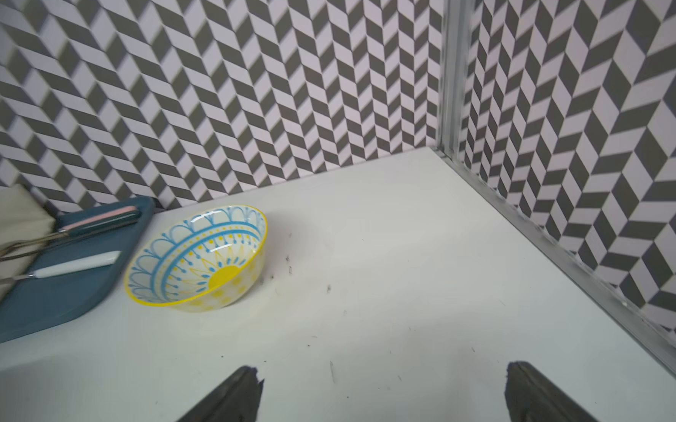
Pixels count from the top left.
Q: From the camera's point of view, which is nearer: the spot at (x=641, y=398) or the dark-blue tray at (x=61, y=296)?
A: The spot at (x=641, y=398).
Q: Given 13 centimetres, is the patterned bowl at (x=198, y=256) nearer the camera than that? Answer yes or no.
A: No.
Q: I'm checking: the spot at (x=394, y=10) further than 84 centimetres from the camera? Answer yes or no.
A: No.
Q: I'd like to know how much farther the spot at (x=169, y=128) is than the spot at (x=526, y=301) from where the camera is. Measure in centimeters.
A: Approx. 20.1 centimetres.
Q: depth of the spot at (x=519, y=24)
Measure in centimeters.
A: Approx. 31.2 centimetres.
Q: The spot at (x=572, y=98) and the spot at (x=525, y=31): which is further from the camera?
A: The spot at (x=525, y=31).
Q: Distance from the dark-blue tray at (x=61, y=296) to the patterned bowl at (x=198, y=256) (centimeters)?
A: Approx. 15.3 centimetres.
